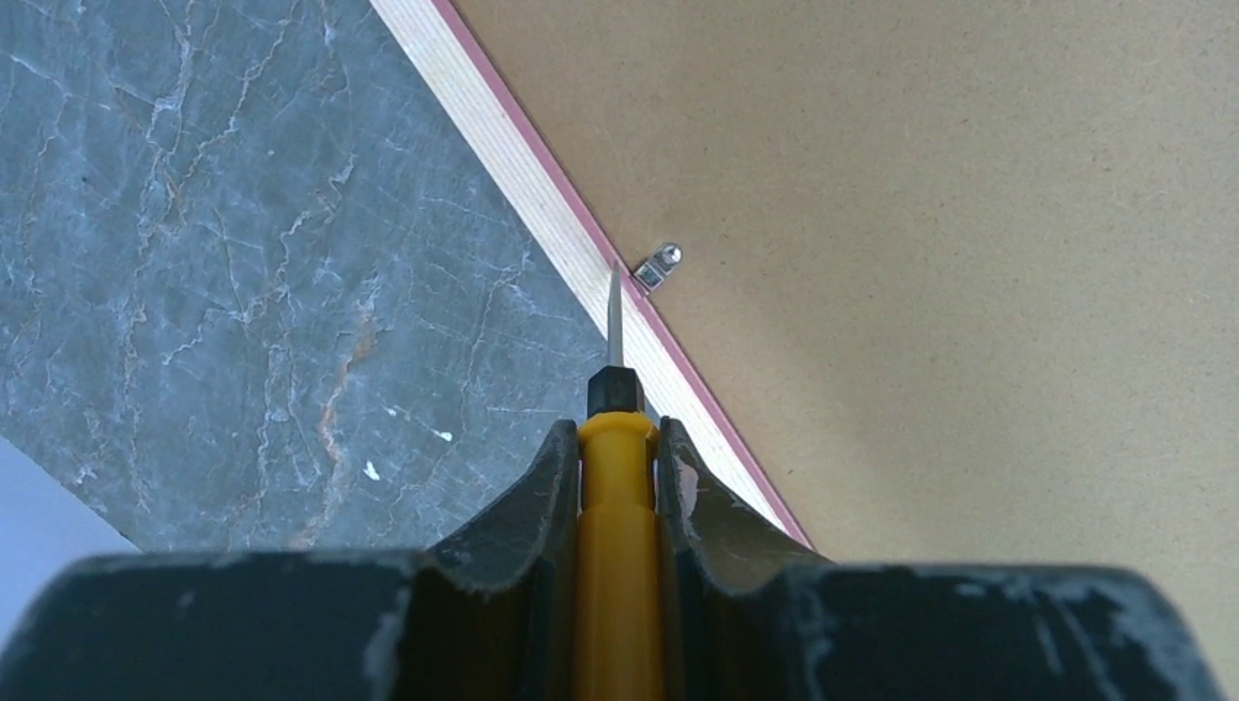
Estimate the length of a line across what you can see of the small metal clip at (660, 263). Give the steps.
Real size ≈ 1.6 cm
Edge pixels: (641, 283), (677, 247)
Size in pixels = sqrt((677 - 641)^2 + (283 - 247)^2) = 51 px
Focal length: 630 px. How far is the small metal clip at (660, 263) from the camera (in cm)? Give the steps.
Distance from the camera = focal length * real size / size in pixels = 630 * 1.6 / 51 = 19.8 cm
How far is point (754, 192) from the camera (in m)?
0.179
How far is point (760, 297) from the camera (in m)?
0.193
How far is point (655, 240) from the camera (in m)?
0.192
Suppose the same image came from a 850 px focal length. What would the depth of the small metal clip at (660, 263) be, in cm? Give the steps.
Distance from the camera = focal length * real size / size in pixels = 850 * 1.6 / 51 = 26.7 cm
